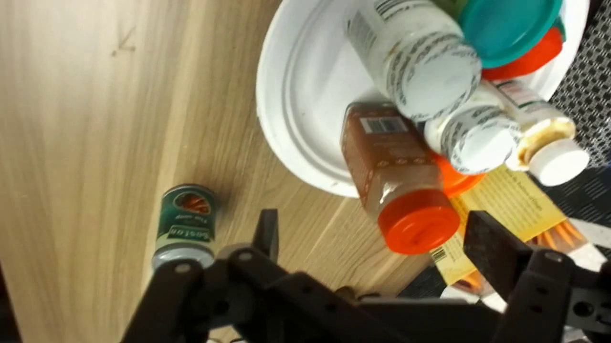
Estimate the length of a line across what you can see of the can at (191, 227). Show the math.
Actual size ≈ 4.1 cm
Opposite edges: (158, 225), (214, 229)
Size in pixels = √((214 − 158)² + (229 − 225)²) = 56 px
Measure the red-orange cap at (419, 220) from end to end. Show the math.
Actual size ≈ 4.0 cm
Opposite edges: (385, 239), (451, 204)
Size in pixels = √((451 − 385)² + (239 − 204)²) = 75 px
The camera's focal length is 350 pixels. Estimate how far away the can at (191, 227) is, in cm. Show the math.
Distance from the camera = focal length × actual size ÷ size in pixels = 350 × 4.1 ÷ 56 = 25.6 cm
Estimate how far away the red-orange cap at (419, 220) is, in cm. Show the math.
Distance from the camera = focal length × actual size ÷ size in pixels = 350 × 4.0 ÷ 75 = 18.7 cm
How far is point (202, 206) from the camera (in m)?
0.28
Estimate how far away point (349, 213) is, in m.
0.35
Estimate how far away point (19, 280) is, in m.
0.34
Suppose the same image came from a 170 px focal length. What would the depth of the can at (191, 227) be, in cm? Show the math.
Distance from the camera = focal length × actual size ÷ size in pixels = 170 × 4.1 ÷ 56 = 12.4 cm
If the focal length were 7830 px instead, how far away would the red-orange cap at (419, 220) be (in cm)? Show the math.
Distance from the camera = focal length × actual size ÷ size in pixels = 7830 × 4.0 ÷ 75 = 417.6 cm
